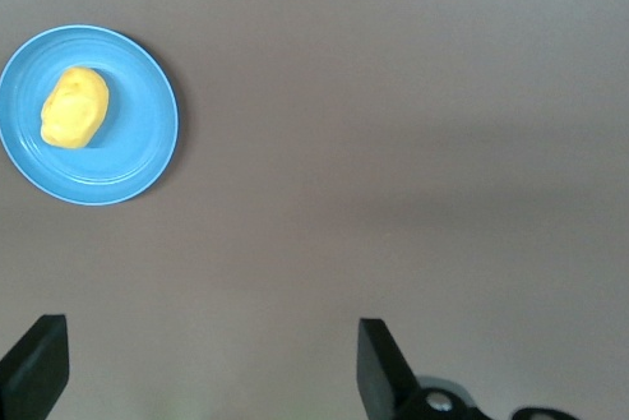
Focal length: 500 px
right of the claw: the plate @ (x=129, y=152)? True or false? False
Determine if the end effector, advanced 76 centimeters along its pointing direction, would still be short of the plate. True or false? False
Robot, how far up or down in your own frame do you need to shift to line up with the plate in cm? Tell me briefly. 1.0 centimeters up in the wrist view.
